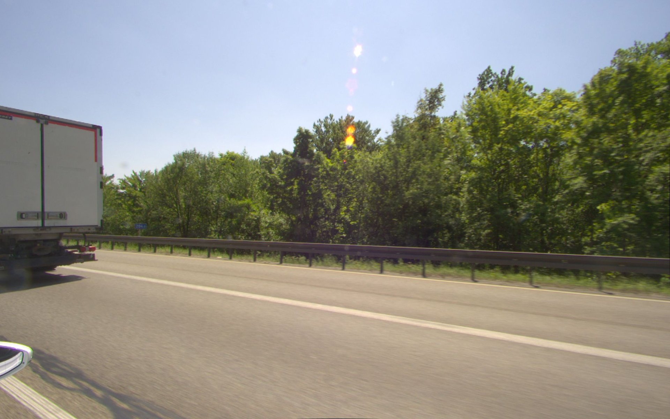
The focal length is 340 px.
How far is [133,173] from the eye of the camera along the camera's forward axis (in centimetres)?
3448

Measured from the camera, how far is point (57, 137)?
26.6 feet

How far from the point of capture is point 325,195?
22.3m

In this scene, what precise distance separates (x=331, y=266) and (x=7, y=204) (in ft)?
28.4

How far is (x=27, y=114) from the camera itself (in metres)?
7.62

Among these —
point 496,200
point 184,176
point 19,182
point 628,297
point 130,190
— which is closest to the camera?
point 628,297

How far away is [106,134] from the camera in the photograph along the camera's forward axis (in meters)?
9.03

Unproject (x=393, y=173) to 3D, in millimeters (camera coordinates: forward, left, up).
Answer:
(16886, -2849, 2013)

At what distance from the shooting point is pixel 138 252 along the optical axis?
1600 cm

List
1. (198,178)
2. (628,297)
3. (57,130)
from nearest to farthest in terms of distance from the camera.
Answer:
(628,297) → (57,130) → (198,178)

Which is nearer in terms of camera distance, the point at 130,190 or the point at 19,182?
the point at 19,182

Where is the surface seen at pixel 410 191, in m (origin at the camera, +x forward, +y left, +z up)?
(14.57, -3.20, 1.01)

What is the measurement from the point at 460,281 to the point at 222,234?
1681 centimetres

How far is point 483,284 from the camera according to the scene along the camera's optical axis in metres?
8.39

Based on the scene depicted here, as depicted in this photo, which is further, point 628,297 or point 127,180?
point 127,180

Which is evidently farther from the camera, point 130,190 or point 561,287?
point 130,190

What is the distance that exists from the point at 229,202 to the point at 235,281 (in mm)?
15028

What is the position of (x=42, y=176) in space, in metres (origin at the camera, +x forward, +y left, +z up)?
(7.88, 6.73, 0.88)

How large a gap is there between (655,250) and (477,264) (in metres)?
6.97

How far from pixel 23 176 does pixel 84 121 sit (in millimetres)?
1855

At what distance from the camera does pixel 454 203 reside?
17.3 metres

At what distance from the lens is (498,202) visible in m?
19.1

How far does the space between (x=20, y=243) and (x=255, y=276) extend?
5.30 metres
